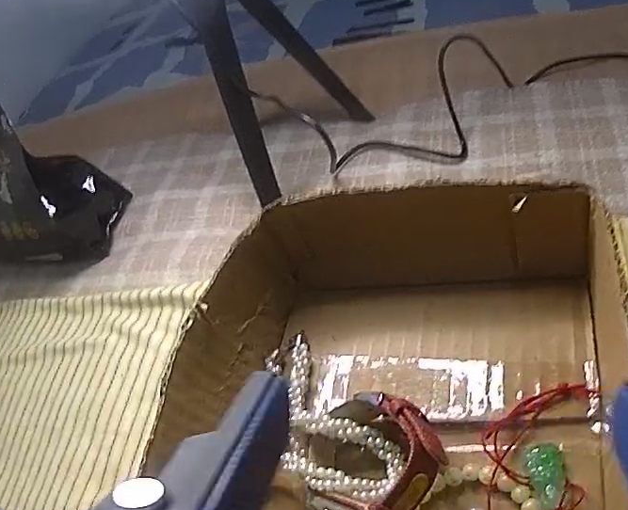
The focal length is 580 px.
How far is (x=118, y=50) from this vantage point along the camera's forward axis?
790 millimetres

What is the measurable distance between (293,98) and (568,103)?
0.744 ft

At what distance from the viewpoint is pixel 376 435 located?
9.37 inches

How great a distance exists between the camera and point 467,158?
0.353 meters

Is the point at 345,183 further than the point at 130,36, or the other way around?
the point at 130,36

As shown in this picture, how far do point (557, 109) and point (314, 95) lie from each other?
0.660 ft

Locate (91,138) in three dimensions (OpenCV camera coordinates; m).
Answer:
(-0.239, -0.117, 0.574)

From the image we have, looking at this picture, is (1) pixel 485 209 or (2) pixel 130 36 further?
(2) pixel 130 36

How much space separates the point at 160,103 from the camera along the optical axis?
1.835 feet

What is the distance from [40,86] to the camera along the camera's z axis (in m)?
0.833

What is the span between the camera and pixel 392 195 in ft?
0.848

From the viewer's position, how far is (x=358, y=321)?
289mm

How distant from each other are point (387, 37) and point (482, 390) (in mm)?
393

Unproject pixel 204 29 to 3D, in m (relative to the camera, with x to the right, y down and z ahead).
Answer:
(-0.072, -0.135, 0.333)

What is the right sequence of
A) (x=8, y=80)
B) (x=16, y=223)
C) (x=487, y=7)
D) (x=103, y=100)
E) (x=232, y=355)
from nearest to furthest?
(x=232, y=355)
(x=16, y=223)
(x=487, y=7)
(x=103, y=100)
(x=8, y=80)

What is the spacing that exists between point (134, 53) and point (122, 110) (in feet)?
0.645

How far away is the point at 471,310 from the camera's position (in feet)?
0.881

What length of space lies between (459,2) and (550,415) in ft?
1.483

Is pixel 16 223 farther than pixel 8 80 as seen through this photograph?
No

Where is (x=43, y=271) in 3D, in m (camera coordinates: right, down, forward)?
(-0.227, 0.015, 0.445)

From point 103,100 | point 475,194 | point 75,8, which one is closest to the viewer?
point 475,194

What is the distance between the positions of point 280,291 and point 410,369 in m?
0.080

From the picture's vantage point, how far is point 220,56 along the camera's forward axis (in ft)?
1.115
